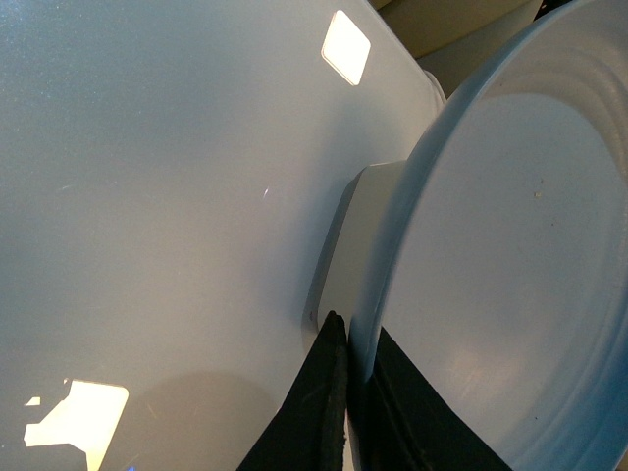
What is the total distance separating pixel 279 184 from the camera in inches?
17.49

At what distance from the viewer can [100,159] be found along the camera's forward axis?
0.325 metres

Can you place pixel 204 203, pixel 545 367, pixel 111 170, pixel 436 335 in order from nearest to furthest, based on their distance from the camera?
pixel 436 335 < pixel 545 367 < pixel 111 170 < pixel 204 203

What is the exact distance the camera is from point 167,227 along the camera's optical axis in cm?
36.2

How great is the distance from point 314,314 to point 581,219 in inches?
13.45

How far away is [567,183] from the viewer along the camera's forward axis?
154 millimetres

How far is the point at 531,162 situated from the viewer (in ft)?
0.455

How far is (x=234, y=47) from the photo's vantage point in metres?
0.411

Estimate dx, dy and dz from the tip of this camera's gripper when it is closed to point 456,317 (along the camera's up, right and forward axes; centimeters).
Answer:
(-0.5, 4.0, 3.2)

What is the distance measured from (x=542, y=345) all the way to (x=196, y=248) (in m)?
0.301

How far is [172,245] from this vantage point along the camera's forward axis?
364 mm

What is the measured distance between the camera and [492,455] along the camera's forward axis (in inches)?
2.44

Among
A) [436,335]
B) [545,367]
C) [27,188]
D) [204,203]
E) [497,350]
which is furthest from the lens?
[204,203]

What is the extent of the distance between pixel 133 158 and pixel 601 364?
1.186 feet

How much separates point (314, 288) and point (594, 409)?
0.319m

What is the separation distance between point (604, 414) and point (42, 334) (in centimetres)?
36.3

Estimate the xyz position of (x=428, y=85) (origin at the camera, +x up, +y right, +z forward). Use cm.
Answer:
(25.9, 19.1, 65.0)

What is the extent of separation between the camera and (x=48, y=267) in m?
0.300

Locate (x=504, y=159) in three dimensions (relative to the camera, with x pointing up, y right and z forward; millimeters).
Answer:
(27, 64, 130)

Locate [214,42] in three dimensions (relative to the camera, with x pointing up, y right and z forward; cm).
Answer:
(20.2, -10.1, 39.5)

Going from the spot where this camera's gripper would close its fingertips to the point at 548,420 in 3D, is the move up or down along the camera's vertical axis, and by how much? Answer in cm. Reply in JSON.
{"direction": "down", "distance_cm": 6.2}

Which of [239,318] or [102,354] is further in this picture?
[239,318]

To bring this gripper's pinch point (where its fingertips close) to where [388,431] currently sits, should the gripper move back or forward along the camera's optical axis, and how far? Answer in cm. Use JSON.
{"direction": "back", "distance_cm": 3.5}

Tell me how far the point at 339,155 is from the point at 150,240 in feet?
0.859

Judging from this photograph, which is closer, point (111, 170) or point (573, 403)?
point (573, 403)

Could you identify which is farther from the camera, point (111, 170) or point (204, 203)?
point (204, 203)

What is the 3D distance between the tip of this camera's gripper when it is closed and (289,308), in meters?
0.355
